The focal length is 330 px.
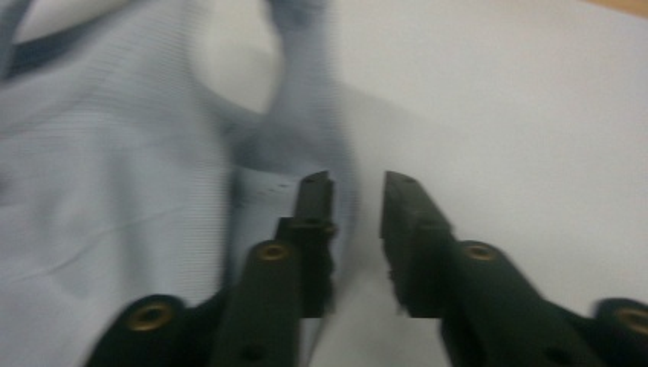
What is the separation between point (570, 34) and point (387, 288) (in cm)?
21.6

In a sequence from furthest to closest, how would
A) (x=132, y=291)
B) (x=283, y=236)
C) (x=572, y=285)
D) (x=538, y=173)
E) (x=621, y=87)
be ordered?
(x=621, y=87) > (x=538, y=173) > (x=572, y=285) > (x=132, y=291) > (x=283, y=236)

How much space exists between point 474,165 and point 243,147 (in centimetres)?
11.6

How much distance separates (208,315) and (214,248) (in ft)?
0.21

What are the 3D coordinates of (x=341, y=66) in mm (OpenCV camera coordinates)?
(11, -70, 199)

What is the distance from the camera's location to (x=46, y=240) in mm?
137

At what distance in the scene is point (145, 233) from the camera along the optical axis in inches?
5.25

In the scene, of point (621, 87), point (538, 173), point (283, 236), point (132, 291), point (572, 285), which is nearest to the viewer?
point (283, 236)

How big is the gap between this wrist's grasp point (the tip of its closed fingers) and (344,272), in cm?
4.4

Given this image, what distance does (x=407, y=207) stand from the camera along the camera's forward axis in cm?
8.2

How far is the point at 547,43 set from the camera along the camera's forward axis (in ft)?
0.71

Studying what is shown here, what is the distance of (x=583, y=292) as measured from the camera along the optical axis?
0.14 m

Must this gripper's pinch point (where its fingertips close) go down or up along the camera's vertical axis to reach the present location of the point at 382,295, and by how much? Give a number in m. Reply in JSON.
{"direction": "down", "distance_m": 0.041}

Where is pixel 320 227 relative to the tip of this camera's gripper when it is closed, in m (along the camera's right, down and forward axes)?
(-0.010, 0.004, -0.035)

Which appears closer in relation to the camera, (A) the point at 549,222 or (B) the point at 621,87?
(A) the point at 549,222

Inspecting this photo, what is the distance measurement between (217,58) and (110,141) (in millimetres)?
80

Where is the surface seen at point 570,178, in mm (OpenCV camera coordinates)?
(126, -2, 168)

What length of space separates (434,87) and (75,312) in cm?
20.0

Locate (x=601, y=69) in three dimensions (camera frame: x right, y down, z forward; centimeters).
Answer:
(17.4, -7.1, 20.6)

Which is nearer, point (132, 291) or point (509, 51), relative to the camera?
point (132, 291)

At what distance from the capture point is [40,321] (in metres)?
0.12

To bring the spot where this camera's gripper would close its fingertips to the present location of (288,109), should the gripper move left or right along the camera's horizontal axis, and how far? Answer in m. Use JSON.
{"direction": "left", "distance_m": 0.024}

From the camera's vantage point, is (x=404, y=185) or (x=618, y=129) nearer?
(x=404, y=185)

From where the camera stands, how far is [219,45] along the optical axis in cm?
20.4

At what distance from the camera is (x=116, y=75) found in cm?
16.3

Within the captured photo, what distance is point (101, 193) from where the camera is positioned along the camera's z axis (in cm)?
14.4

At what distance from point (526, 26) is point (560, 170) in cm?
11.4
